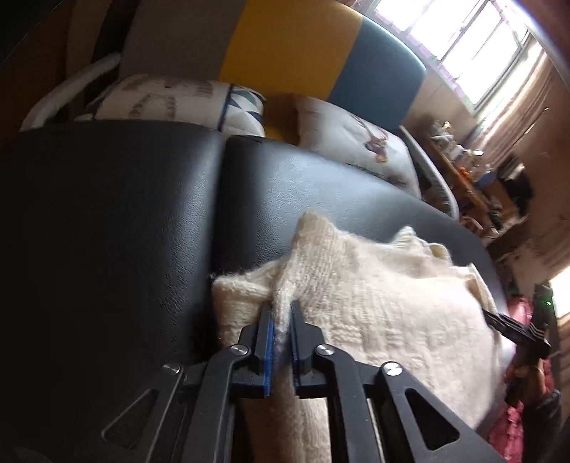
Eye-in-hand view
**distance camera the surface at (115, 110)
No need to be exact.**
0.32 m

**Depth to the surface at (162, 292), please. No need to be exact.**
0.14 m

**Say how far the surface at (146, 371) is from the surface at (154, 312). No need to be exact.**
0.04 m

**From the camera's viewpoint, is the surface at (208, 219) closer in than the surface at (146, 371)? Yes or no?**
no

